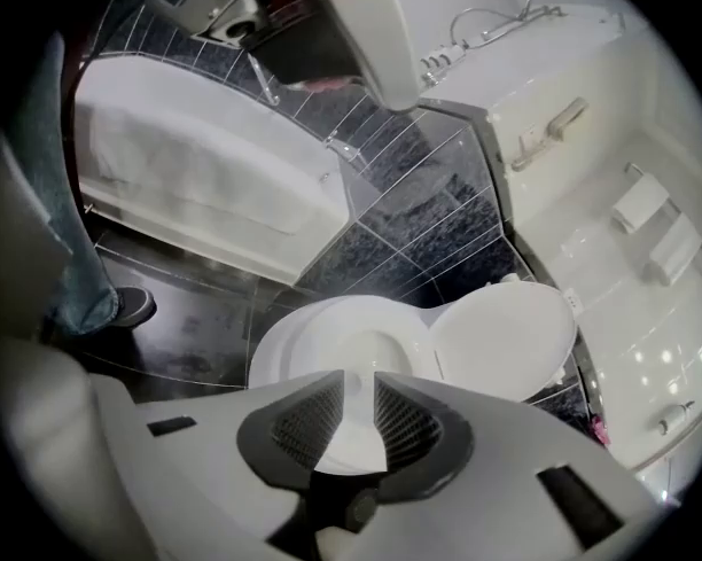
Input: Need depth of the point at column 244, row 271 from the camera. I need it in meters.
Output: 0.619 m
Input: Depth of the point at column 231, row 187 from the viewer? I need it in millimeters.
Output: 384 mm
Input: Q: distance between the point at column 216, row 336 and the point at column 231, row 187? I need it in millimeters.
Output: 442 mm
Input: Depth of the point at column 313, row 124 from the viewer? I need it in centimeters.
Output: 79.4 cm
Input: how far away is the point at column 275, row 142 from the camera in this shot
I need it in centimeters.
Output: 54.1 cm
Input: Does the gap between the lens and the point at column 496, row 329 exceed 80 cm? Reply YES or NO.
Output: NO
